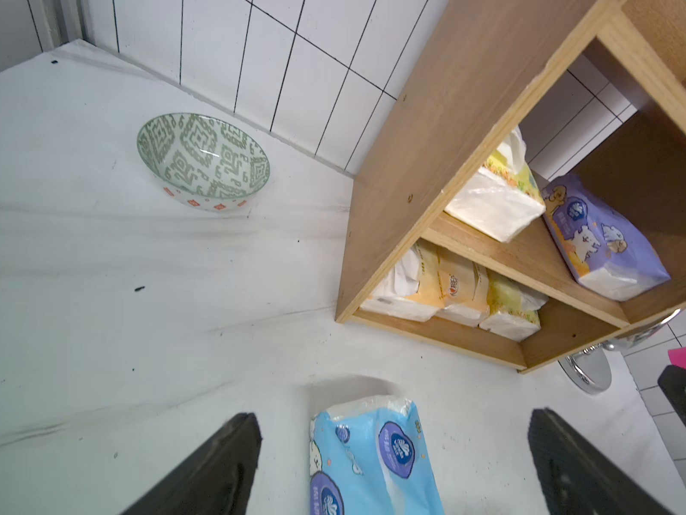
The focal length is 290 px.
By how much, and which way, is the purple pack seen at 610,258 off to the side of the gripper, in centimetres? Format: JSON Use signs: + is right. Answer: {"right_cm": 23.2}
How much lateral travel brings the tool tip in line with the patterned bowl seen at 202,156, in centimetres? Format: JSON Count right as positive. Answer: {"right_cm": -21.8}
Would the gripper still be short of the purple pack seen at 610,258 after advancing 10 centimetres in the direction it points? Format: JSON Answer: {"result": true}
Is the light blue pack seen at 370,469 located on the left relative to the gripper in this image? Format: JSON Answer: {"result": true}
